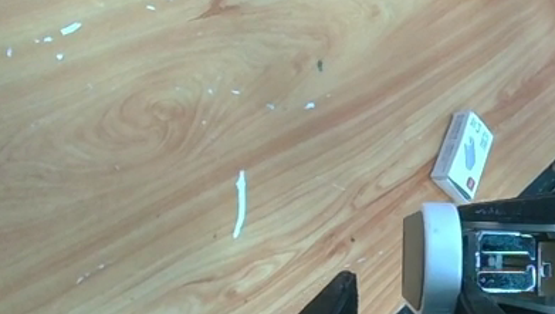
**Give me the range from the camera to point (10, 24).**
0.269 metres.

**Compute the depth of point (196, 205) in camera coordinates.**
0.303 metres.

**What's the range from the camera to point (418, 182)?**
0.393 metres.

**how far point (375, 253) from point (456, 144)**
0.098 metres.

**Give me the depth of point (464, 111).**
0.413 metres.

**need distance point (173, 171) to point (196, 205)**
0.019 metres.

